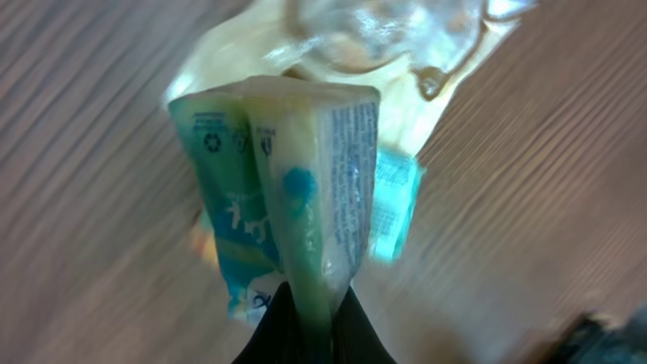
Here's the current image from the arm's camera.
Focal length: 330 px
Question: Now determine: the spot at column 166, row 339 or the spot at column 298, row 210, which is farther from the camera?
Answer: the spot at column 166, row 339

Question: Checking: how far is the spot at column 311, row 31 from the spot at column 97, row 218? A rough figure will do.
Answer: 17 cm

Question: What depth would a depth sensor at the camera report for the spot at column 178, row 308? A rough figure will do.
Answer: 22 cm

